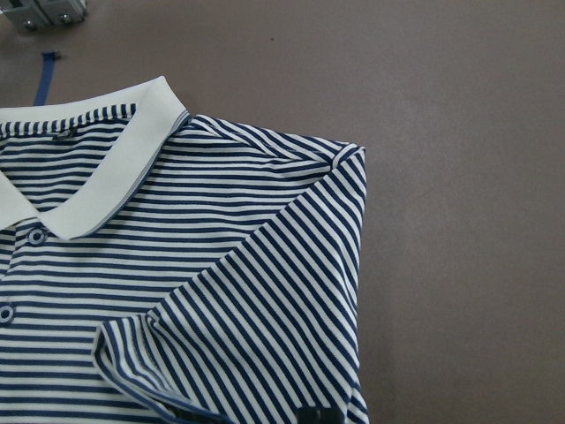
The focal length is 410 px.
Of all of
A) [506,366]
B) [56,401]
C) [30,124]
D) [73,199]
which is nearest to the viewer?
[506,366]

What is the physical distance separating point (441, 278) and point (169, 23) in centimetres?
28.6

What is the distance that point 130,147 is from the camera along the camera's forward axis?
273 mm

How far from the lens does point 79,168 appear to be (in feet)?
0.912

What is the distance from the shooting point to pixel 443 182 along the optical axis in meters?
0.242

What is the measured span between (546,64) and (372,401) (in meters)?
0.238

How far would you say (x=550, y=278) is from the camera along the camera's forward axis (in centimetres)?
21.0

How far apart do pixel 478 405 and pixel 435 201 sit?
0.352 ft

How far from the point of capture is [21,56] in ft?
1.133

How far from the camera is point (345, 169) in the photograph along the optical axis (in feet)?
0.754

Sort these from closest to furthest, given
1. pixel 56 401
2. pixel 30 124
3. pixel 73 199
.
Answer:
pixel 56 401
pixel 73 199
pixel 30 124

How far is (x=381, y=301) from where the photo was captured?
21.9 cm

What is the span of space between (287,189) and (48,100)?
213 millimetres

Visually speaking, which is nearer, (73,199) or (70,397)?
(70,397)

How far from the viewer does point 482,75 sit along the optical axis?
270 millimetres

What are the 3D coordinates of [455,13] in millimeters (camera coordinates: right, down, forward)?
(124, -143, 296)

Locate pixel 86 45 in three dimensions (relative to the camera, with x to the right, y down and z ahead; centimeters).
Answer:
(-16.3, -13.7, 33.9)

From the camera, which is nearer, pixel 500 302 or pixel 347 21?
pixel 500 302

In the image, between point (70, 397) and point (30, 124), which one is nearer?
point (70, 397)

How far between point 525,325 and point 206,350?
16.2 cm

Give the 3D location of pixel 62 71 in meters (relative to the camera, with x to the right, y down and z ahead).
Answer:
(-0.180, -0.113, 0.331)

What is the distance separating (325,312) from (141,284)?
110mm

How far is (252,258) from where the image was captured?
0.750ft
